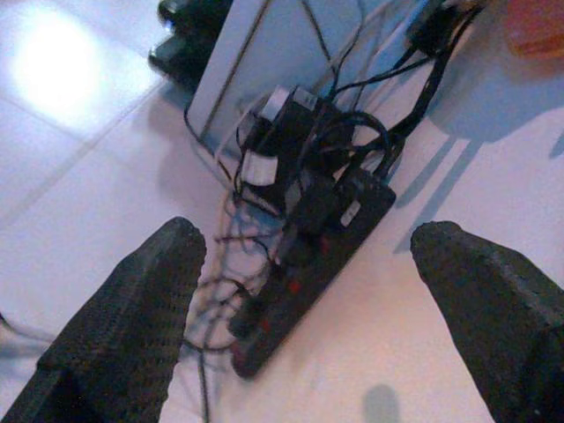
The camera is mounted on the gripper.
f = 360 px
Of the two, the spot at pixel (x=298, y=201) and the spot at pixel (x=146, y=357), which one is farther back?
Answer: The spot at pixel (x=298, y=201).
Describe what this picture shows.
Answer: A slightly blurry view of a pale floor with a black power strip, plugs and tangled cables, framed by two dark gripper fingers.
The black power strip at (x=308, y=256) or the spot at pixel (x=369, y=389): which one is nearer the camera?
Answer: The spot at pixel (x=369, y=389).
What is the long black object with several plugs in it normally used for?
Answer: It is used to power several electrical devices from one outlet.
How far from the camera would you say the spot at pixel (x=169, y=315) is? Roughly is fine.
Answer: 0.08 m.
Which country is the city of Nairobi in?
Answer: Nairobi is in Kenya.
